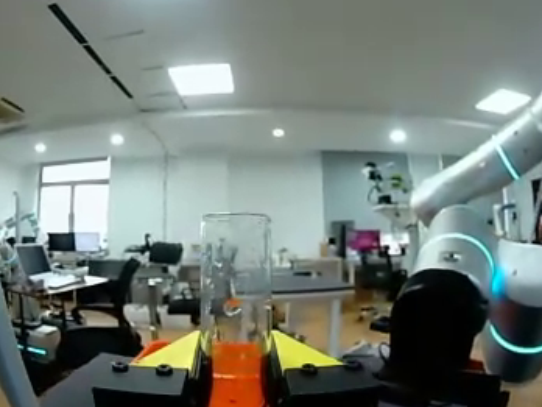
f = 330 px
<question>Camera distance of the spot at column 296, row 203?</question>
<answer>Approximately 538.6 centimeters.</answer>
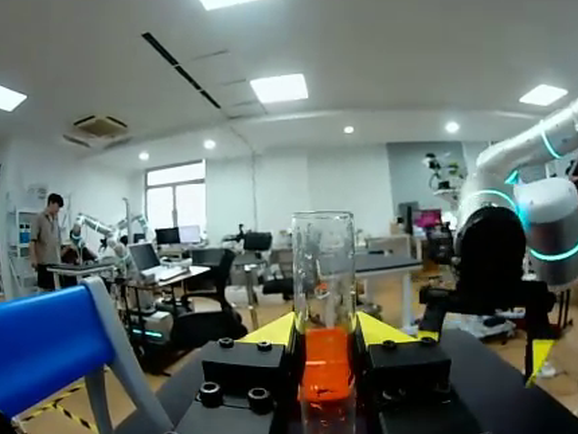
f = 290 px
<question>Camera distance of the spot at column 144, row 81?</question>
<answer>Approximately 249.4 centimeters.</answer>
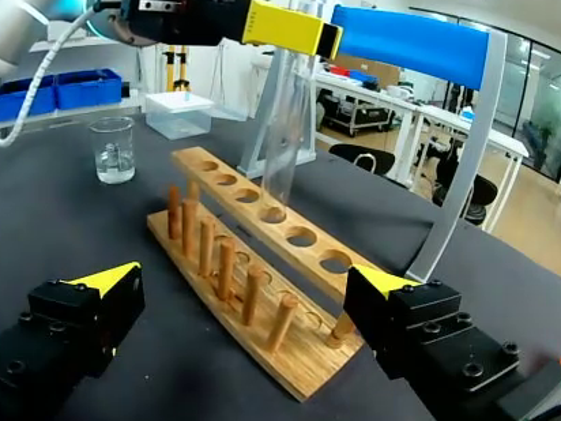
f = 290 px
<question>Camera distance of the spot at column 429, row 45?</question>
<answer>Approximately 23.8 centimeters.</answer>
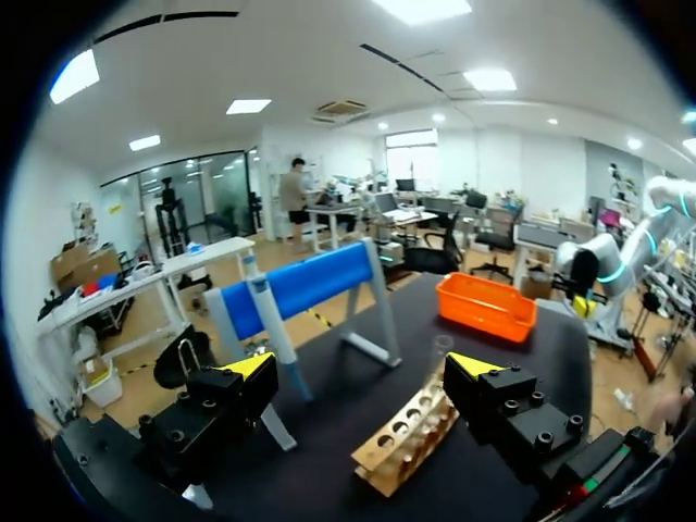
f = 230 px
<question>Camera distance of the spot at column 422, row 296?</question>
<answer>Approximately 75.7 centimeters.</answer>
